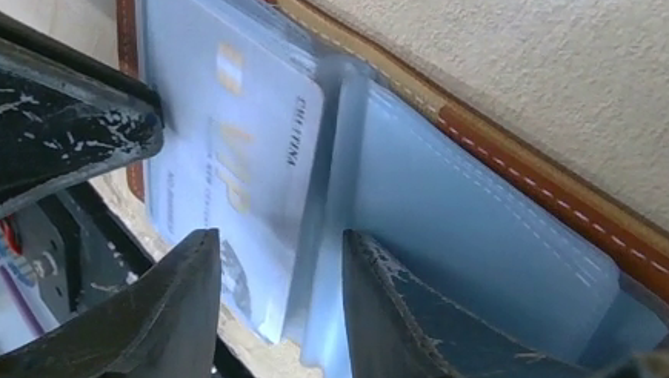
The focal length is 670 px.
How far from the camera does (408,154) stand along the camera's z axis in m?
0.125

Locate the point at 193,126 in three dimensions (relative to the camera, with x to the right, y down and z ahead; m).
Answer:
(-0.035, -0.016, 0.164)

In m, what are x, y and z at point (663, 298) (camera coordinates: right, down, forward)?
(0.050, 0.016, 0.106)

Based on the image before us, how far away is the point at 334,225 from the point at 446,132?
0.129 ft

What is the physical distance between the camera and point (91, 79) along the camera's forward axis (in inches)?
5.99

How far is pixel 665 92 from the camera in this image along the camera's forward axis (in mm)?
93

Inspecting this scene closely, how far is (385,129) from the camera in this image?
127 mm

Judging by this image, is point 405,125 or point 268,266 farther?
point 268,266

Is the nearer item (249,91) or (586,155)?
(586,155)

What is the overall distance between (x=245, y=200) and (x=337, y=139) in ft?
0.121

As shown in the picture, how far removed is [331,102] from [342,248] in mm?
36

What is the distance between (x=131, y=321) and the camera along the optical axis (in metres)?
0.088

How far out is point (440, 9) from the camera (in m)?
0.112

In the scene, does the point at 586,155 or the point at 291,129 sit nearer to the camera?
the point at 586,155

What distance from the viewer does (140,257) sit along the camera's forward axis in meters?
0.273

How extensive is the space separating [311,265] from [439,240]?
0.135 ft

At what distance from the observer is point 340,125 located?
132 mm

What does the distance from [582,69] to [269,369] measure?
0.524 ft

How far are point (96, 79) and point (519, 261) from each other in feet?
0.340

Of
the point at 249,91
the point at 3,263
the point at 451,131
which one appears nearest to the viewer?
the point at 451,131

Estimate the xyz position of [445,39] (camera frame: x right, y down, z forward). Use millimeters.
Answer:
(19, -26, 114)

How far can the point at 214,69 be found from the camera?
14.6 cm

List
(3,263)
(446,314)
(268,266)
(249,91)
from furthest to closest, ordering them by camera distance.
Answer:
(3,263), (268,266), (249,91), (446,314)
